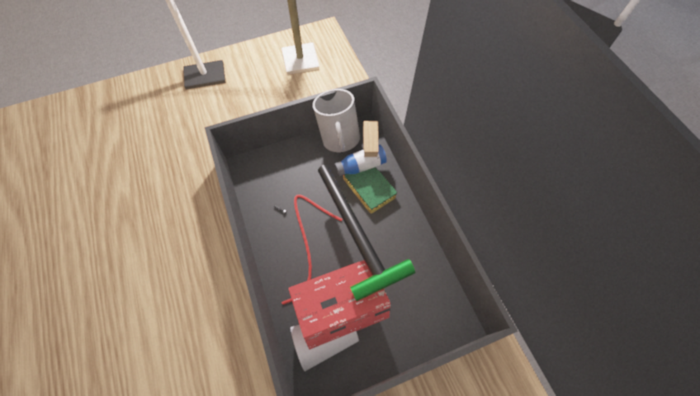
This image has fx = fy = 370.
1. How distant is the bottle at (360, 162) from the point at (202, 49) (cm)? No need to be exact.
170 centimetres
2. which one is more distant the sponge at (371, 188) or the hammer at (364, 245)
The sponge
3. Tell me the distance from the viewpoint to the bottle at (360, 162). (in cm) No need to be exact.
82 centimetres
